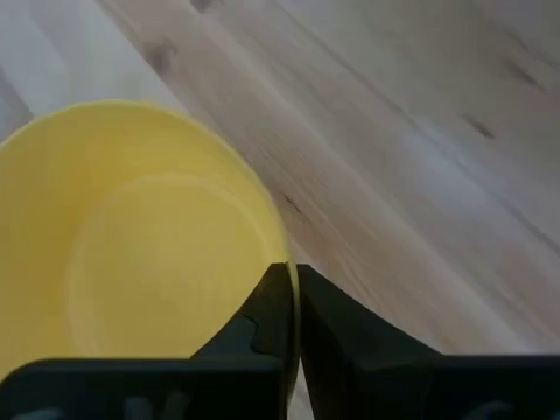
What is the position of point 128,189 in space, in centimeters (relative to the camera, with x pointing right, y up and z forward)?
(-5.7, 0.8, 13.9)

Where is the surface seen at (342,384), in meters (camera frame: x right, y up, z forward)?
(0.010, -0.029, 0.064)

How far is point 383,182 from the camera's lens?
0.181m

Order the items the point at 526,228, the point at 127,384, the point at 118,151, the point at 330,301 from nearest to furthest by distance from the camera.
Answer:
the point at 127,384, the point at 330,301, the point at 118,151, the point at 526,228

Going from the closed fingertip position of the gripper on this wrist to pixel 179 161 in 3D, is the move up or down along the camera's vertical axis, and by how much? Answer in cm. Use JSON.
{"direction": "up", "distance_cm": 3.6}

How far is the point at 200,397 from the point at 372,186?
0.158m

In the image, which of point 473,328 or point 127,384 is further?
point 473,328

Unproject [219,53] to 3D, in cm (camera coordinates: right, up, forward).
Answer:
(-3.5, 9.0, 21.6)

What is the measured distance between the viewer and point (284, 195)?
0.639 ft

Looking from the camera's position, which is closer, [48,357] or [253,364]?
[253,364]

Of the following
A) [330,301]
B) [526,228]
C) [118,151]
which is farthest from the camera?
[526,228]

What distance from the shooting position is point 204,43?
0.220m

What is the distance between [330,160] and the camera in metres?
0.190

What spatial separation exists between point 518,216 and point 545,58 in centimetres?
6.8

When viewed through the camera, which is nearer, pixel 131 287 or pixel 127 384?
pixel 127 384

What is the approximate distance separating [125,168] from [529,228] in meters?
0.162

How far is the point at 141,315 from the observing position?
0.139 m

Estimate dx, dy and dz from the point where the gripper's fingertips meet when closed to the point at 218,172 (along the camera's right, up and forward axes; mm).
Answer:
(-24, 32, 19)

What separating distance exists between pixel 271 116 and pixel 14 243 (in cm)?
13.2

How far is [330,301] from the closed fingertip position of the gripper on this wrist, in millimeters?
30

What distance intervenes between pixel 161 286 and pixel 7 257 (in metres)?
0.054

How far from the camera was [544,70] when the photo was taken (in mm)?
167

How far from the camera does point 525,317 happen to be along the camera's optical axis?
0.158 m

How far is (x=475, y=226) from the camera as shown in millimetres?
168

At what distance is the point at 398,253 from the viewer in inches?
6.91

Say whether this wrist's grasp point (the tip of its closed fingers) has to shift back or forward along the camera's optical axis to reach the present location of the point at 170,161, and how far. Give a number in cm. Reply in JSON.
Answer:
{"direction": "forward", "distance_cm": 2.2}

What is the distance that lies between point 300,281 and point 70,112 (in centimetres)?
8.5
